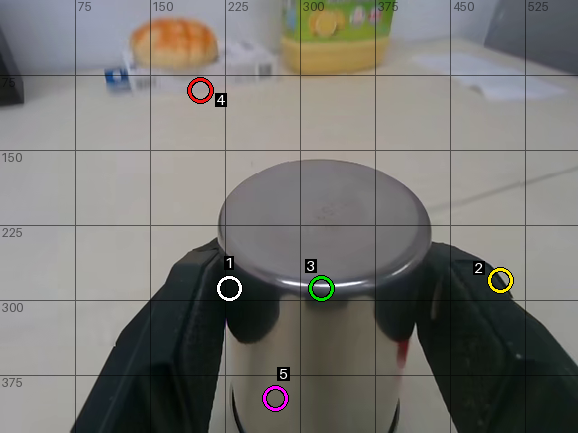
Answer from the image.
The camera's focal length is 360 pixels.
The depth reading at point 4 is 16.9 inches.
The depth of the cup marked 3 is 2.6 inches.
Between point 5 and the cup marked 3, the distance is 1.6 inches.
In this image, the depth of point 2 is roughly 2.8 inches.
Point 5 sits 3.5 inches from the camera.
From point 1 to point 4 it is 15.8 inches.
